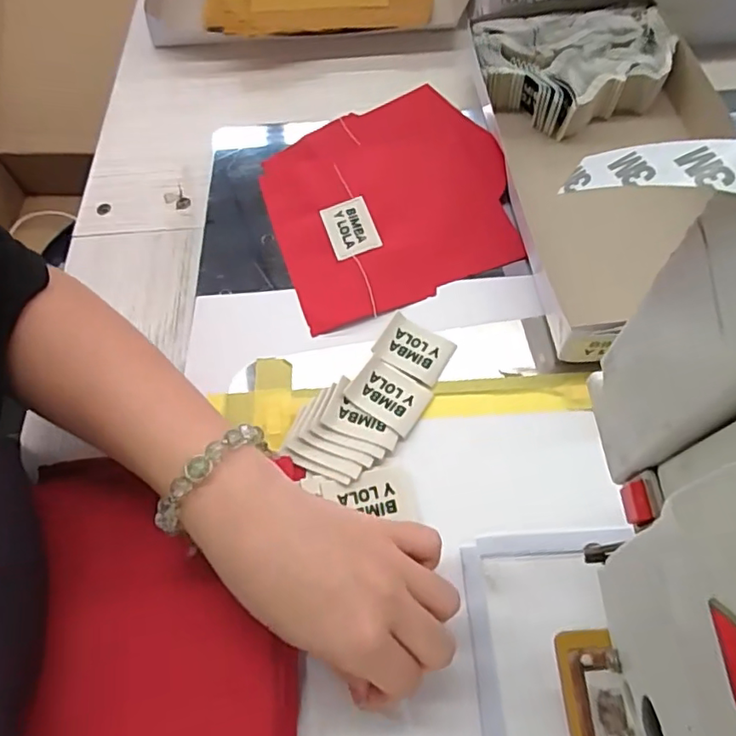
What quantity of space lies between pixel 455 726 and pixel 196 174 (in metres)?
0.432

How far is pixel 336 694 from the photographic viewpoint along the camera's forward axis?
0.987 ft

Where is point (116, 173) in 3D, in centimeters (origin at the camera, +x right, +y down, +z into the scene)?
(-22.0, -17.2, 47.7)

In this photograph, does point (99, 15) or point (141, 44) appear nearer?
point (141, 44)

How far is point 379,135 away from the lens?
452 millimetres

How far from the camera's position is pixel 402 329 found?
1.237 ft

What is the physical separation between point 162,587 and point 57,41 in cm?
84.2

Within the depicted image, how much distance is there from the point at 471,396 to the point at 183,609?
201 mm

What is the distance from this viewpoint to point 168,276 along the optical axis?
0.434 meters

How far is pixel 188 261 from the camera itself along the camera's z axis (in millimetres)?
440

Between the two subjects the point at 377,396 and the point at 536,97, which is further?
the point at 536,97

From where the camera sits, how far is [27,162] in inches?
28.87

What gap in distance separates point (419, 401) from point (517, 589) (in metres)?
0.116

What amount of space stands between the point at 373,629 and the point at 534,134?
39.1 centimetres

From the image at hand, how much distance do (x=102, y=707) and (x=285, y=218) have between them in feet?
1.039

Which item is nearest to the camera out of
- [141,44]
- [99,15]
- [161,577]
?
[161,577]

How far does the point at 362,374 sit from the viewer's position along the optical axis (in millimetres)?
359

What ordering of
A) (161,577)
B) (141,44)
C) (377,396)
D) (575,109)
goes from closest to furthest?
(161,577) < (377,396) < (575,109) < (141,44)

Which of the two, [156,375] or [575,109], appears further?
[575,109]

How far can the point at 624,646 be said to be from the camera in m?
0.225

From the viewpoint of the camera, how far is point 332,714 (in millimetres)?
298

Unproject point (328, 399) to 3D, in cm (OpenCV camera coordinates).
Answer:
(-2.5, 1.8, 35.4)

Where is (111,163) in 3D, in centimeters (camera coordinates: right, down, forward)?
(-22.7, -18.3, 48.2)
